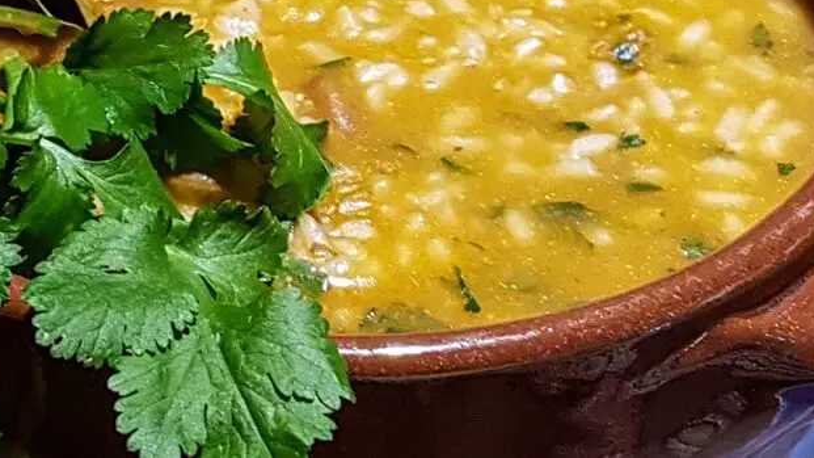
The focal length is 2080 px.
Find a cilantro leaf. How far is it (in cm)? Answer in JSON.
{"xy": [148, 278], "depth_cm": 35.3}
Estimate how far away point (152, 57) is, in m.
0.39
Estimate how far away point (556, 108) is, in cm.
44.7
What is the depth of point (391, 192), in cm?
42.5
